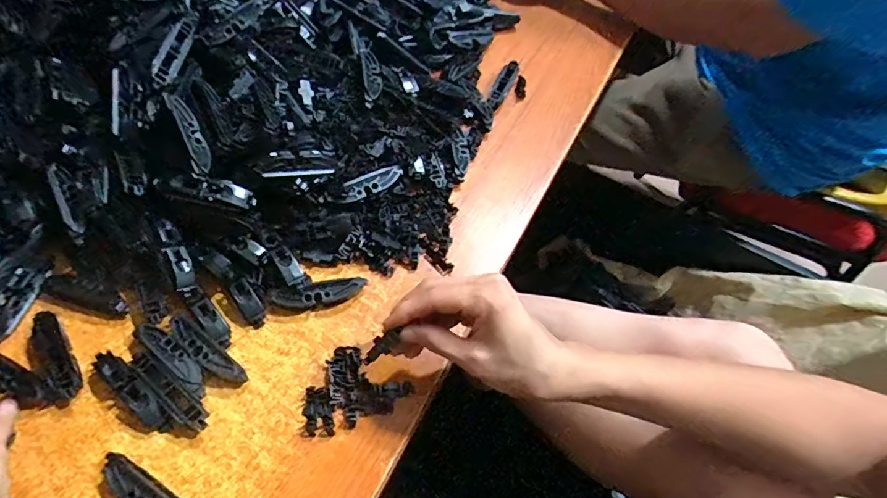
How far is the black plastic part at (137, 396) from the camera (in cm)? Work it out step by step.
Edge pixels: (96, 355), (167, 429)
Real size ≈ 7.6 cm
Apparent size = √((167 - 96)² + (429 - 355)²) = 103 px
Focal length ≈ 470 px
Depth = focal length · real size / apparent size = 470 · 7.6 / 103 = 34.7 cm
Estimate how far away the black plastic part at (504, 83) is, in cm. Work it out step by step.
Edge pixels: (518, 62), (488, 105)
Real size ≈ 5.9 cm
Apparent size = √((518 - 488)² + (105 - 62)²) = 52 px
Depth = focal length · real size / apparent size = 470 · 5.9 / 52 = 53.3 cm
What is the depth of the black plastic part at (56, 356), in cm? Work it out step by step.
Edge pixels: (37, 312), (70, 399)
Real size ≈ 7.2 cm
Apparent size = √((70 - 37)² + (399 - 312)²) = 93 px
Depth = focal length · real size / apparent size = 470 · 7.2 / 93 = 36.4 cm
